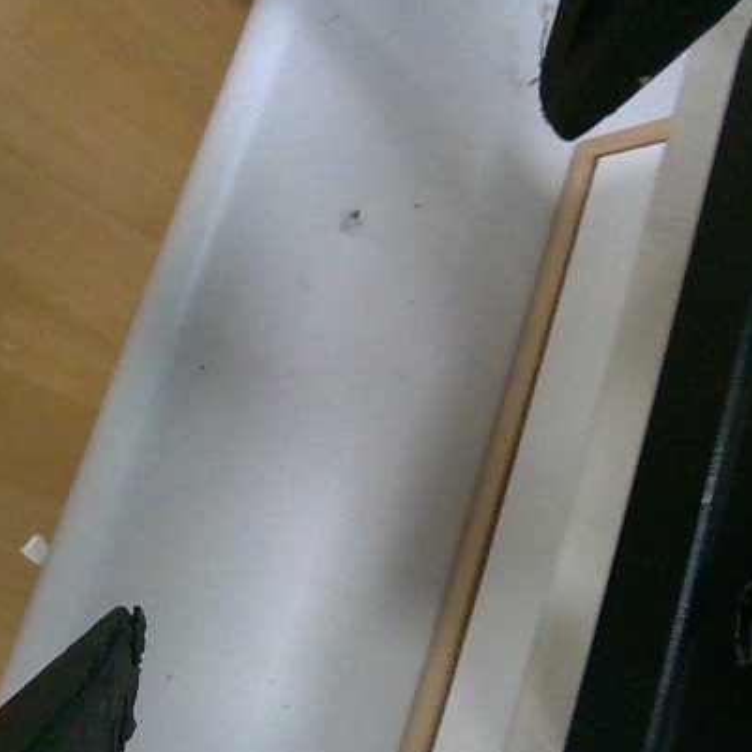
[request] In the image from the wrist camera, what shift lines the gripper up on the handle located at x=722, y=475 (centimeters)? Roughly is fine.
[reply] 4 centimeters to the right and 1 centimeter up to line up with the handle located at x=722, y=475.
